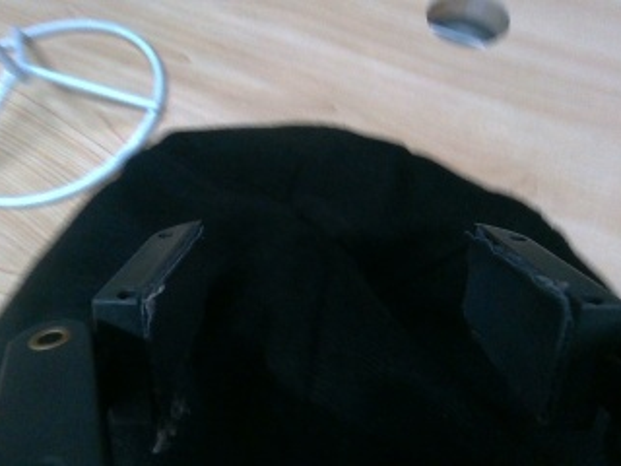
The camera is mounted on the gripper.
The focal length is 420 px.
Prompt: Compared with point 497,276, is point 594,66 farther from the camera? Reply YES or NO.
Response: YES

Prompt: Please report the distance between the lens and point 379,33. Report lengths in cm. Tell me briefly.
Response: 26.2 cm from the camera.

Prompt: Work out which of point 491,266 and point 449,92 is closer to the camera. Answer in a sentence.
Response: It looks like point 491,266 is nearer.

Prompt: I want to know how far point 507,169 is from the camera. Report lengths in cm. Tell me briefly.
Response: Looks like 21.7 cm.

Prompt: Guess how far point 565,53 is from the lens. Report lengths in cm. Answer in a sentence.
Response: I'd say 25.2 cm.

